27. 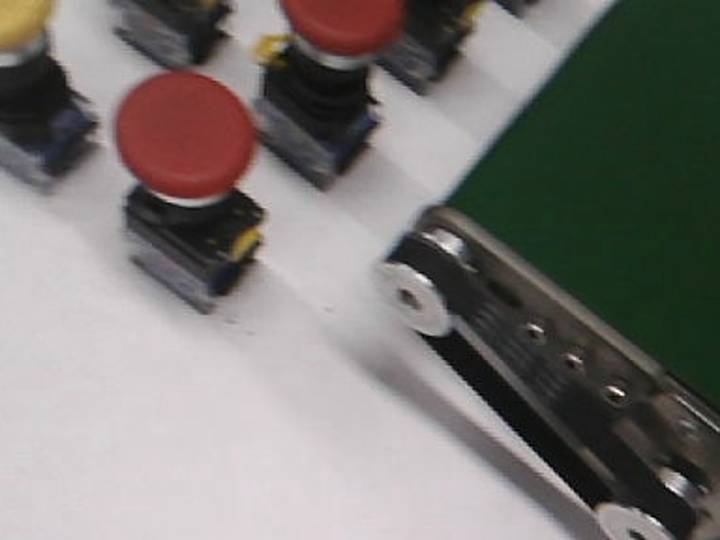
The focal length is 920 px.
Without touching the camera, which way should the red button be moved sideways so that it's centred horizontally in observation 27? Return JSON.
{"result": "right"}

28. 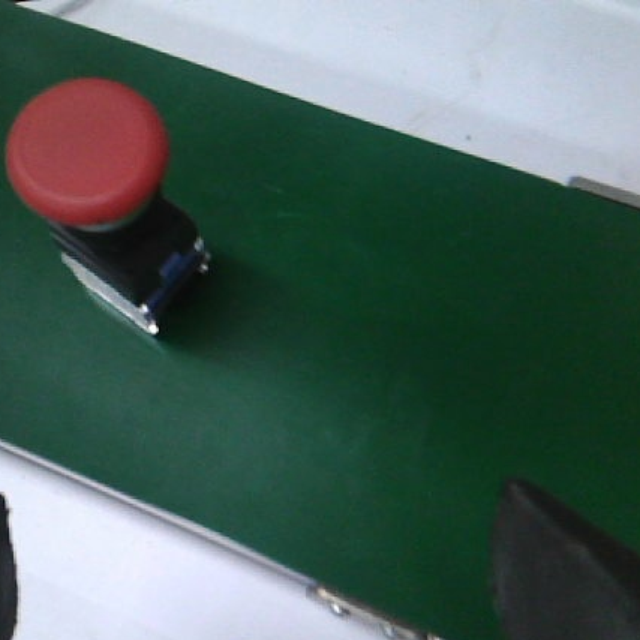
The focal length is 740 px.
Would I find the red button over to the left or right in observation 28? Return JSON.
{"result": "left"}

